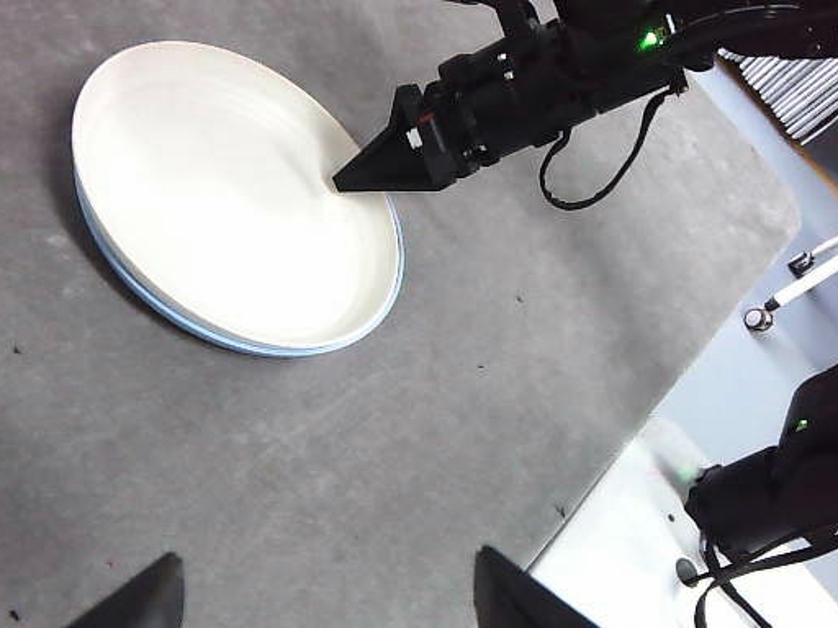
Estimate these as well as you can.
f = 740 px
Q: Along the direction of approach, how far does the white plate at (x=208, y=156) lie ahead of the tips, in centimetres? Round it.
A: about 38 centimetres
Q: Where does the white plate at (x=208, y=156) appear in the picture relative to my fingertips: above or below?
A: above
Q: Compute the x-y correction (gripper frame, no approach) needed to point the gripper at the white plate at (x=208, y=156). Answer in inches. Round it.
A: 3 inches to the left, then 2 inches up
